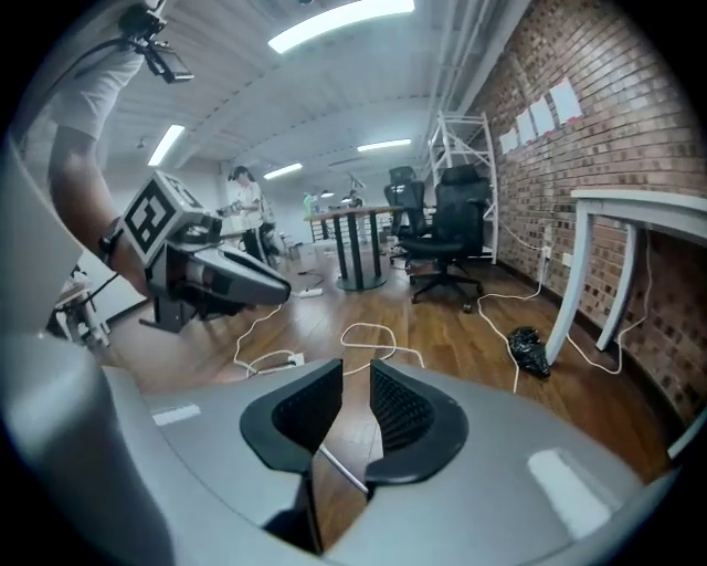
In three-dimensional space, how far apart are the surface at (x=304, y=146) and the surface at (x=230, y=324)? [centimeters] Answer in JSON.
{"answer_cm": 476.0}

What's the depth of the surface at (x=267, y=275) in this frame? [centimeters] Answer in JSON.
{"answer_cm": 19.3}

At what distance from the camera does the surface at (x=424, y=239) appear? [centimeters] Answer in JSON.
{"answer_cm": 131.3}

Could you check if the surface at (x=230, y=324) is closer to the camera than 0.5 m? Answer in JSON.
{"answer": false}

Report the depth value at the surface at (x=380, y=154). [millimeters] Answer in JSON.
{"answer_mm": 4527}

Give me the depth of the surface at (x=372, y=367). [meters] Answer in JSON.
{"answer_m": 0.100}

